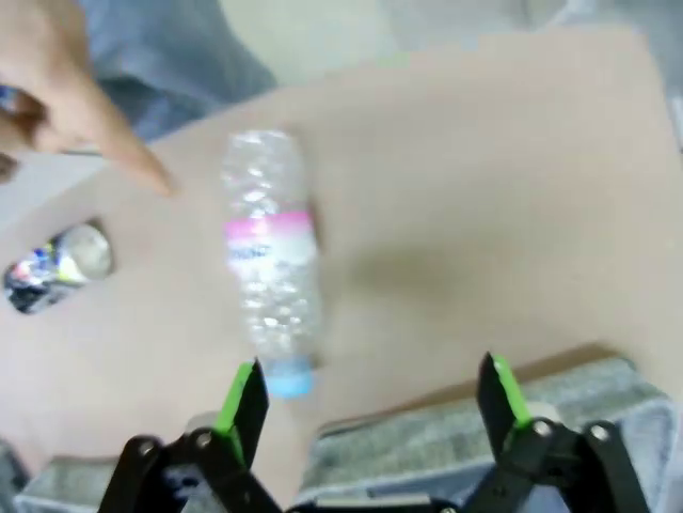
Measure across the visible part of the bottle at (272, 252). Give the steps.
Actual size ≈ 16.9 cm
Edges: (263, 129), (283, 397)
Size in pixels = √((283 - 263)² + (397 - 129)²) = 269 px
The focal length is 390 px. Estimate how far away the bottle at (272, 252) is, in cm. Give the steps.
Distance = focal length · actual size / size in pixels = 390 · 16.9 / 269 = 24.5 cm
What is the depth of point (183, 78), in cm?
41.3
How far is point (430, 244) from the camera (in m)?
0.256
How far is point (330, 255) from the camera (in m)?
0.265
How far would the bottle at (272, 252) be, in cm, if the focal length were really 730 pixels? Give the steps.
Distance = focal length · actual size / size in pixels = 730 · 16.9 / 269 = 45.9 cm
